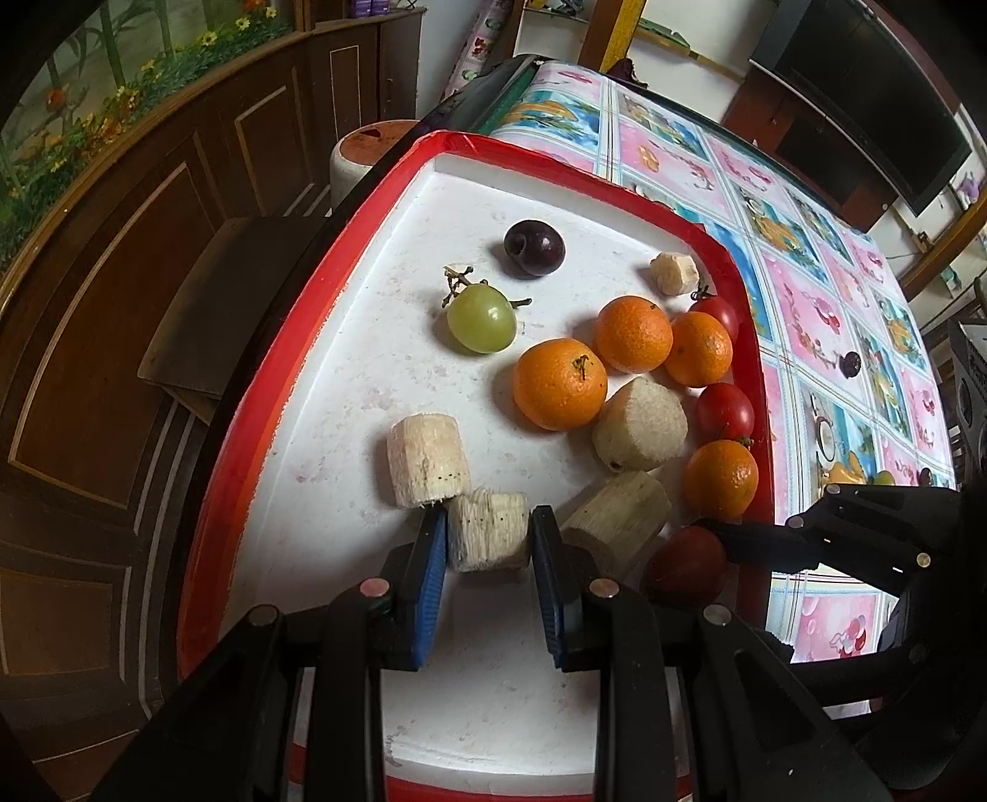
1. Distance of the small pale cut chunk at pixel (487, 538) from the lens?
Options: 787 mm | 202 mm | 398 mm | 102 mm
102 mm
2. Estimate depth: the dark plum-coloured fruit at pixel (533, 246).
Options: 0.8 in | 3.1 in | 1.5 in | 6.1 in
6.1 in
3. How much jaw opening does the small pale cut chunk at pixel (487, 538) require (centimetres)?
2.3 cm
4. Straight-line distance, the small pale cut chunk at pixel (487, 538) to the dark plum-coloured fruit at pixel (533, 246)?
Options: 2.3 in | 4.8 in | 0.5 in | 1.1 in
4.8 in
